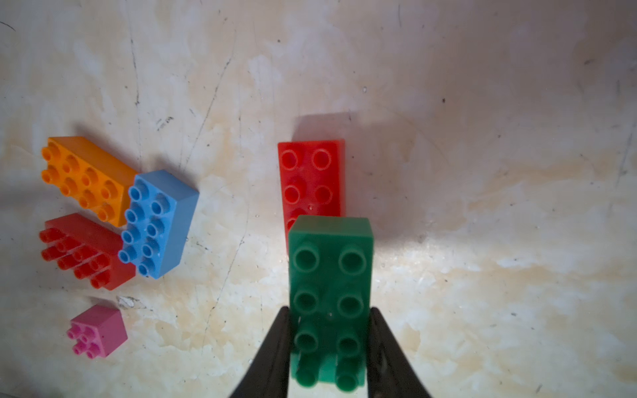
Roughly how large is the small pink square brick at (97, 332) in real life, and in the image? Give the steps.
True size ≈ 4.3 cm
Edge pixels: (88, 309), (106, 356)
Size in pixels = sqrt((106 - 88)^2 + (356 - 309)^2) = 50 px
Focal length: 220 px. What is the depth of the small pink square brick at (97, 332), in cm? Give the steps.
Depth = focal length * true size / size in pixels = 220 * 4.3 / 50 = 18.9 cm
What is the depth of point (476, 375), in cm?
14.1
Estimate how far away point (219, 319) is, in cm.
18.1
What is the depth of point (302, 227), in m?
0.09
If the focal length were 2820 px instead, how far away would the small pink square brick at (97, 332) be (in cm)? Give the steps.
Depth = focal length * true size / size in pixels = 2820 * 4.3 / 50 = 242.5 cm
